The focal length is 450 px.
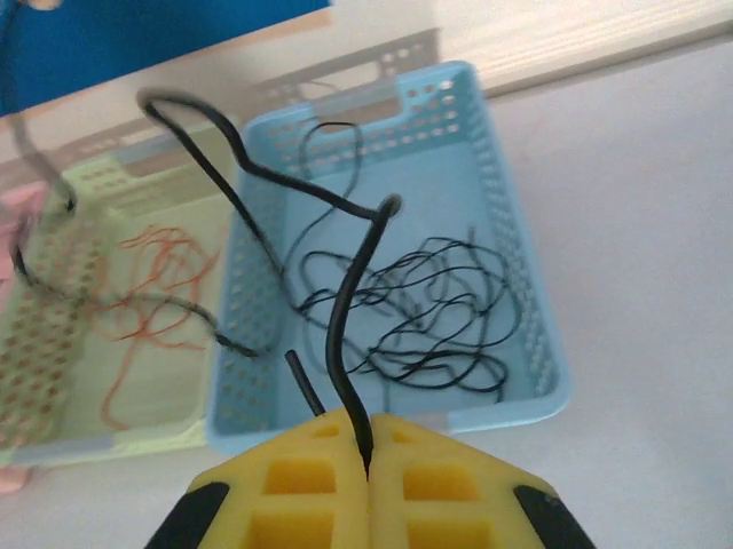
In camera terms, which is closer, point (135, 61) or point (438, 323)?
point (438, 323)

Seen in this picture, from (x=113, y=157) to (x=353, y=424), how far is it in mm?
463

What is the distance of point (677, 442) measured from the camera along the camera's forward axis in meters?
0.269

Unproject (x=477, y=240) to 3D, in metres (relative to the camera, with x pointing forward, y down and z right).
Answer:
(0.374, -0.028, 0.094)

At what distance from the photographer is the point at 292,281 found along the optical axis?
406 millimetres

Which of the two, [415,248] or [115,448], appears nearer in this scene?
[115,448]

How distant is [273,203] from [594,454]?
327mm

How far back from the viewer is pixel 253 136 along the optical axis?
0.410 m

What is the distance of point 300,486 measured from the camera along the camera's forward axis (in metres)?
0.073

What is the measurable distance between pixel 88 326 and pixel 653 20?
2.045ft

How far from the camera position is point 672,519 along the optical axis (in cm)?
25.2

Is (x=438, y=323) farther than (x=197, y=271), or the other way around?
(x=197, y=271)

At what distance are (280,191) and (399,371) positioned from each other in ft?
0.716

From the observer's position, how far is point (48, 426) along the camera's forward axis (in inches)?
15.07

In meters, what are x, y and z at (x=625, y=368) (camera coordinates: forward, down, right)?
(0.298, 0.063, 0.174)

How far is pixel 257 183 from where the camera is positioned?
0.403 metres

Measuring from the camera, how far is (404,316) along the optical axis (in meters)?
0.358

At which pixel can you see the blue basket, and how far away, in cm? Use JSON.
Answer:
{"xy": [527, 252], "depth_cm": 26.8}

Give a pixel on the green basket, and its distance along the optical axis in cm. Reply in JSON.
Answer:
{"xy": [46, 343], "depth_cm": 40.0}
